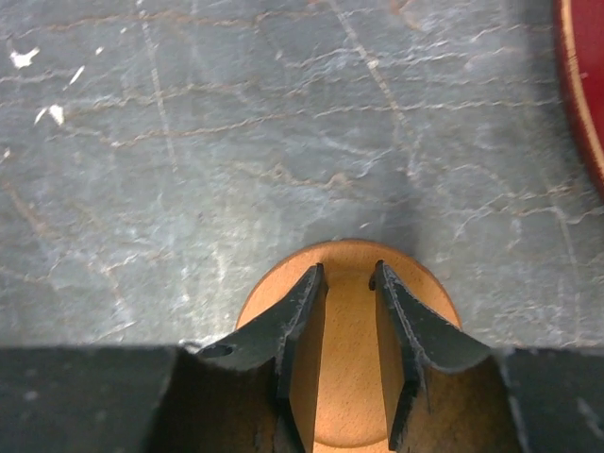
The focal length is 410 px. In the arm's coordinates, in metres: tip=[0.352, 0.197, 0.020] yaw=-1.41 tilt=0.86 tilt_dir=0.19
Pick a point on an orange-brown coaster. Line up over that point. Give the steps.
Orange-brown coaster: at (349, 420)
Where the gripper would land: (351, 271)
Offset right in the picture ~ 0.000 m
Offset up in the picture ~ -0.055 m
Picture right, in the arm's axes = (cos(yaw), sin(yaw)) = (cos(-1.41), sin(-1.41)) = (0.160, -0.987)
Picture up, in the arm's axes = (-sin(yaw), cos(yaw)) = (0.987, 0.160)
Move = offset right * picture right + offset up * picture up = 0.000 * (0.160, -0.987) + (-0.055) * (0.987, 0.160) = (-0.054, -0.009) m
New position = tip + move = (0.352, 0.197) + (-0.054, -0.009) = (0.298, 0.188) m
Distance to move = sqrt((-0.054)**2 + (-0.009)**2) = 0.055 m
Lined up before moving (within 0.02 m)? 0.055 >= 0.02, so no
